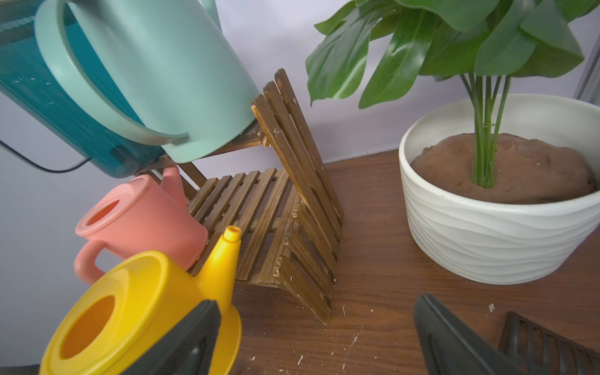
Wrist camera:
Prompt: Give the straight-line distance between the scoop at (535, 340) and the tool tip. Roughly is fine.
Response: ~30 centimeters

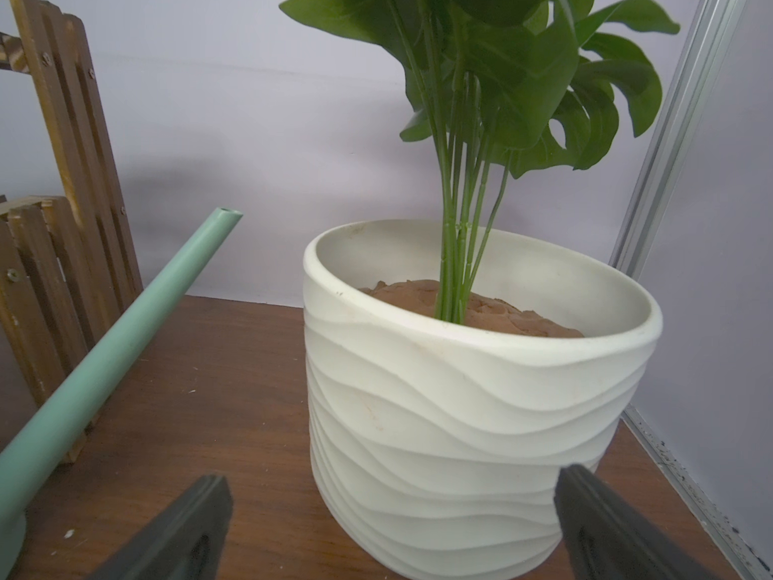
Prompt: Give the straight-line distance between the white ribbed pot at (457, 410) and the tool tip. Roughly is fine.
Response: ~5 centimeters

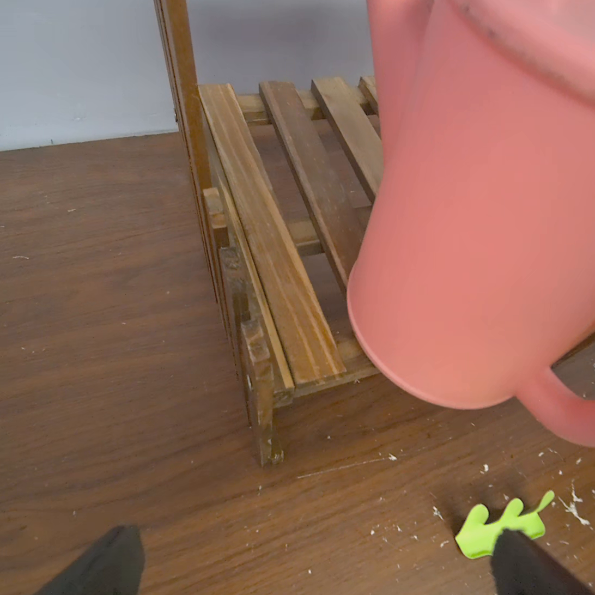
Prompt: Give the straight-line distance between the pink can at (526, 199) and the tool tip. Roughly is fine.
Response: ~9 centimeters

